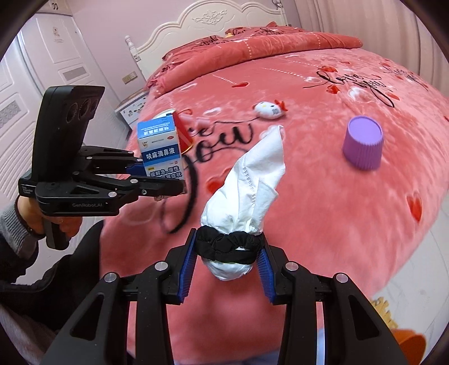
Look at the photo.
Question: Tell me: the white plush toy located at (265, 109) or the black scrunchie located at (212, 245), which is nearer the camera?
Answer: I'd say the black scrunchie.

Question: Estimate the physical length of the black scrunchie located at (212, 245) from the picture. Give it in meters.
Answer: Somewhere around 0.040 meters.

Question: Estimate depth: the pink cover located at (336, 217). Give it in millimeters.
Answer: Roughly 165 millimeters.

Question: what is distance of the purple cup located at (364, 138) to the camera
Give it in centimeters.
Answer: Its depth is about 15.6 centimeters.

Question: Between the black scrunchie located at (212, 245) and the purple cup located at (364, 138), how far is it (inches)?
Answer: Somewhere around 8.4 inches.

